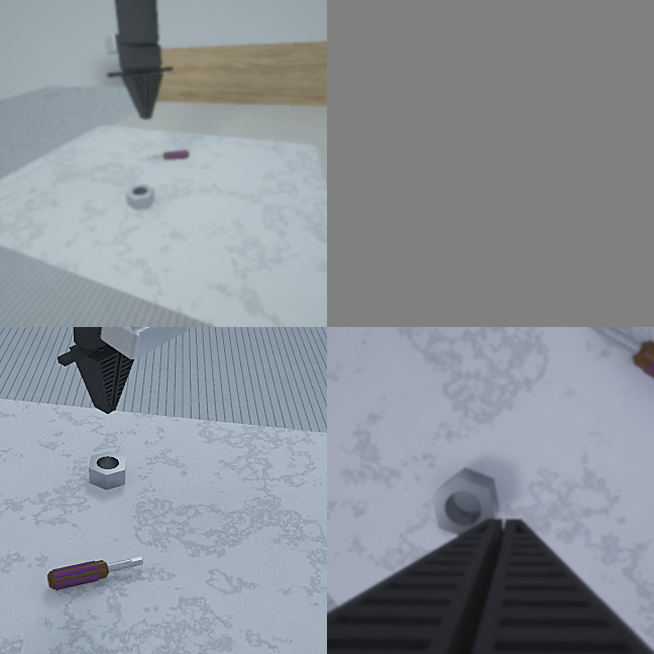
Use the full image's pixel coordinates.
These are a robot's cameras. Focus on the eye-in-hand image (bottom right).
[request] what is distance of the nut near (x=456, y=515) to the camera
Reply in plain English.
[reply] It's roughly 225 mm from the lens.
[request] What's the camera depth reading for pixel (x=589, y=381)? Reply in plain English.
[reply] It's roughly 186 mm from the lens.
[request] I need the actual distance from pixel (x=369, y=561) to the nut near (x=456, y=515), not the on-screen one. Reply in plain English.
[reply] ~86 mm
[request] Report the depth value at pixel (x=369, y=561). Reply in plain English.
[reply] Close to 264 mm.
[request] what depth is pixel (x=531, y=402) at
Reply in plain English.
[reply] The camera is 197 mm from pixel (x=531, y=402).
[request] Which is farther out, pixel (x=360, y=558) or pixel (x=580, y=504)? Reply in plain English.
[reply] Pixel (x=360, y=558) is farther.
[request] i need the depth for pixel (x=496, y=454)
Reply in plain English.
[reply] The camera is 215 mm from pixel (x=496, y=454).
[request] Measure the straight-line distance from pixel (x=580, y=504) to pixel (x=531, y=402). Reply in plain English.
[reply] That's roughly 79 mm.
